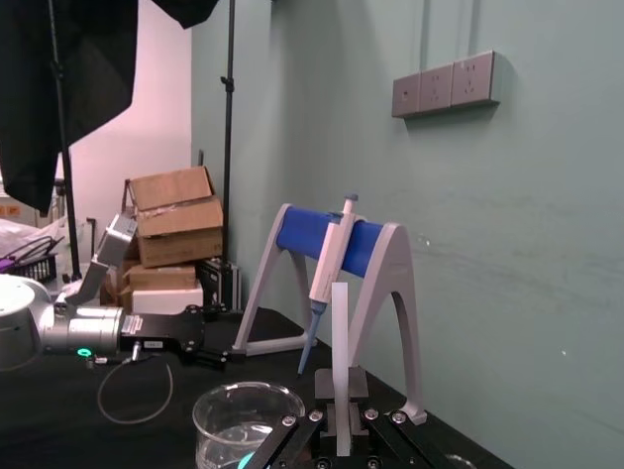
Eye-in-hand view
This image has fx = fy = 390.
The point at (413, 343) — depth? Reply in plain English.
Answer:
From where the picture was taken, the point at (413, 343) is about 49.8 cm away.
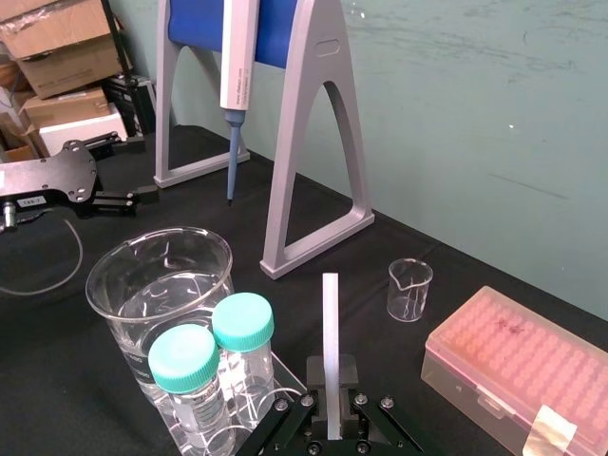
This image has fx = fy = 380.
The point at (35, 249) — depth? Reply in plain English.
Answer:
From where the picture was taken, the point at (35, 249) is about 47.1 cm away.
